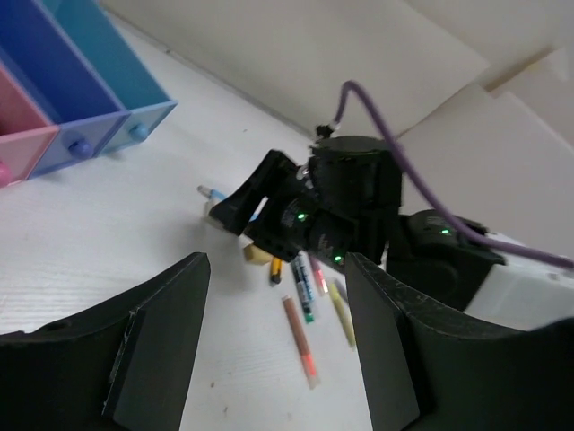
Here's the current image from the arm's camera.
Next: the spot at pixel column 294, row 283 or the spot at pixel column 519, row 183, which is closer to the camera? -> the spot at pixel column 294, row 283
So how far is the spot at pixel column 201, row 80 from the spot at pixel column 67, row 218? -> 0.37 meters
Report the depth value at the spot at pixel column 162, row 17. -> 0.56 meters
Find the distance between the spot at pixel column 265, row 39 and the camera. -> 0.63 meters
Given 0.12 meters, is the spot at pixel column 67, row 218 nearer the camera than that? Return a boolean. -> false
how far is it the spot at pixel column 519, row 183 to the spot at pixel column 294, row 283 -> 0.61 meters
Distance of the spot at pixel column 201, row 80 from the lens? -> 0.60 meters
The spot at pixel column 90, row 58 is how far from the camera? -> 0.40 meters
